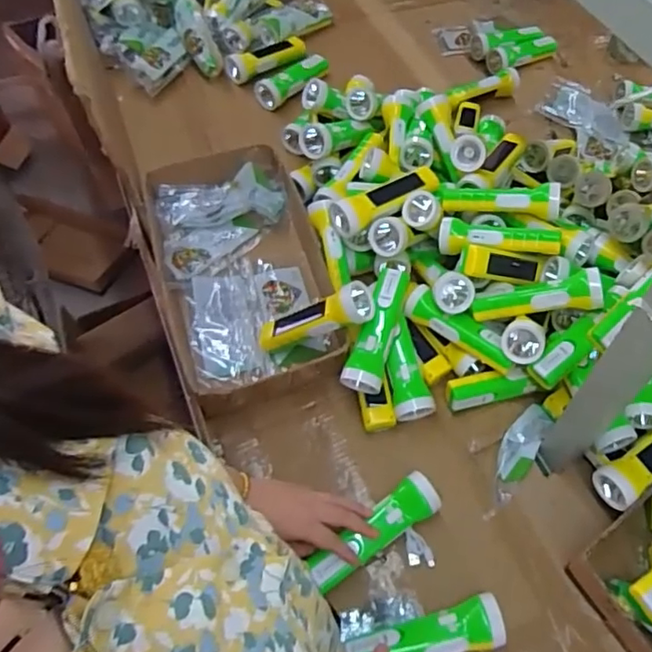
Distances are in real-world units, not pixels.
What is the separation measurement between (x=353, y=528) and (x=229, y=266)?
47.0cm

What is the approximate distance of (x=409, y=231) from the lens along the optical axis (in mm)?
834

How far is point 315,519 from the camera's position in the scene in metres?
0.644

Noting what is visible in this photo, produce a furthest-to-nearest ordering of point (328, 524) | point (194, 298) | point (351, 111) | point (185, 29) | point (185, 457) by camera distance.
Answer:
point (185, 29)
point (351, 111)
point (194, 298)
point (328, 524)
point (185, 457)

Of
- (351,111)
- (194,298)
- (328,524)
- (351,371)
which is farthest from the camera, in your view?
(351,111)

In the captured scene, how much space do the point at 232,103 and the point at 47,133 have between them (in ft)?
5.290

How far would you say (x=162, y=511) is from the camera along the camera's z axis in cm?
31.1

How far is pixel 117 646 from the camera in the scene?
0.257m

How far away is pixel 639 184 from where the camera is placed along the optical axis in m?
0.877

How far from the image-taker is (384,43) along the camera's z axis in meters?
1.340

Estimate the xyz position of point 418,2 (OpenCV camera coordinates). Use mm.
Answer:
(239, -813, 1415)

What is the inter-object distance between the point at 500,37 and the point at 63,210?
1.604m

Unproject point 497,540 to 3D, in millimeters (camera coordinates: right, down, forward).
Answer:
(222, 275, 712)

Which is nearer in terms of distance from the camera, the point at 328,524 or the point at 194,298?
the point at 328,524

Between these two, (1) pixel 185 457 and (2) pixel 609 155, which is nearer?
(1) pixel 185 457

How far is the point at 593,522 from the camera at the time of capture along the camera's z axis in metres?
0.691

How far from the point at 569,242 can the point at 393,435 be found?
0.371 metres

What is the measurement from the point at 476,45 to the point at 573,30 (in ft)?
1.008

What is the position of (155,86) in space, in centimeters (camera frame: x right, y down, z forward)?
(-32.8, -47.8, 120.7)

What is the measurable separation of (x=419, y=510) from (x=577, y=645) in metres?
0.241

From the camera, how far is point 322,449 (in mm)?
787

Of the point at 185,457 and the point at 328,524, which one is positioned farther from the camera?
the point at 328,524

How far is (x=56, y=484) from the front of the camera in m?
0.274
